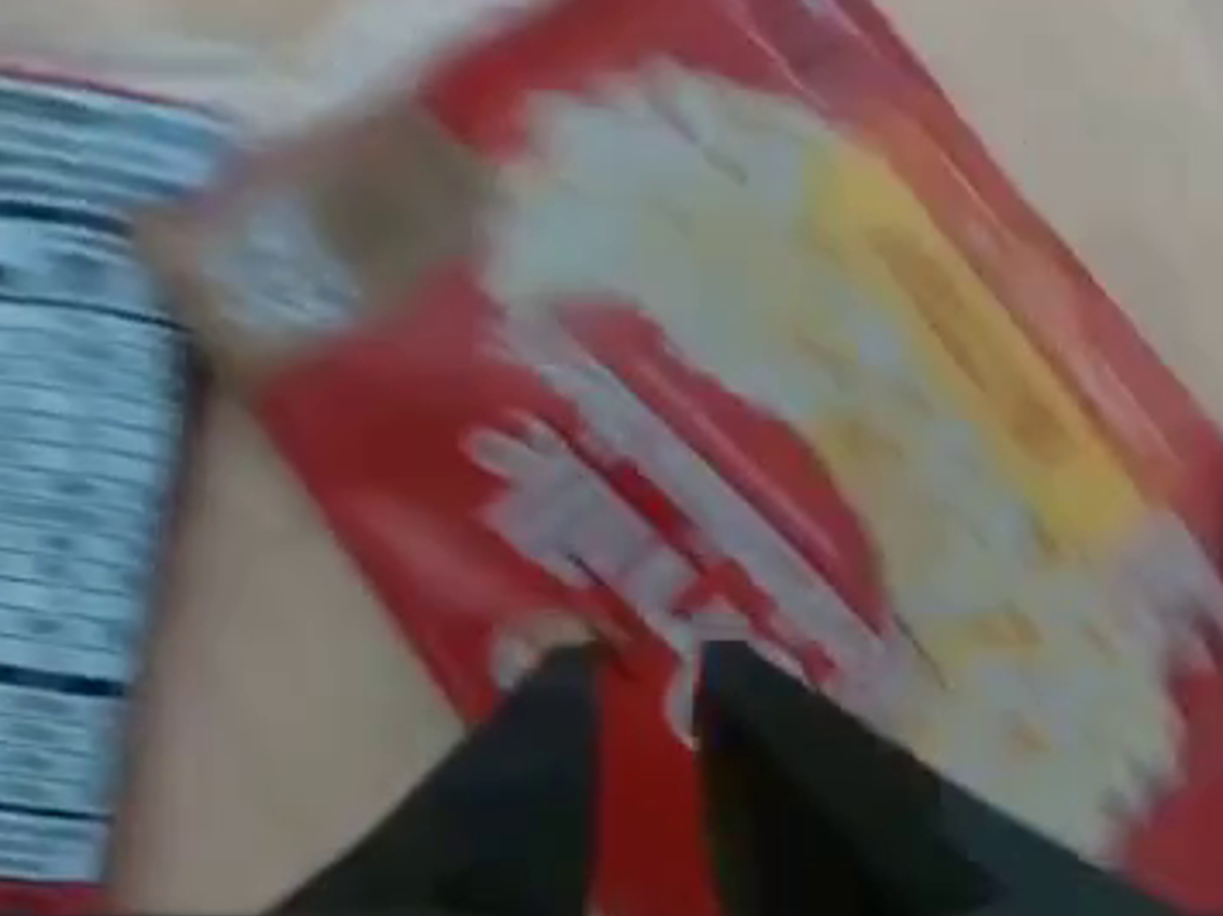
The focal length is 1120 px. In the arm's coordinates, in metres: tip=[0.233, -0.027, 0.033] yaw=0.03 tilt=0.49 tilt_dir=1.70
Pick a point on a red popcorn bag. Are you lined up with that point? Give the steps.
Red popcorn bag: at (873, 456)
Where the gripper would land: (628, 675)
Gap right in the picture ≈ 0.032 m
Gap up in the picture ≈ 0.028 m
Picture right, in the arm's axes = (cos(yaw), sin(yaw)) = (cos(0.03), sin(0.03)) = (1.000, 0.030)
Picture up, in the arm's axes = (-sin(yaw), cos(yaw)) = (-0.030, 1.000)
Move = gap right * picture right + gap up * picture up = 0.032 * (1.000, 0.030) + 0.028 * (-0.030, 1.000) = (0.031, 0.029) m
Goal = tip + move = (0.233, -0.027) + (0.031, 0.029) = (0.264, 0.002) m
Distance to move = sqrt(0.031^2 + 0.029^2) = 0.042 m
Lined up (within 0.02 m)? 0.042 >= 0.02, so no
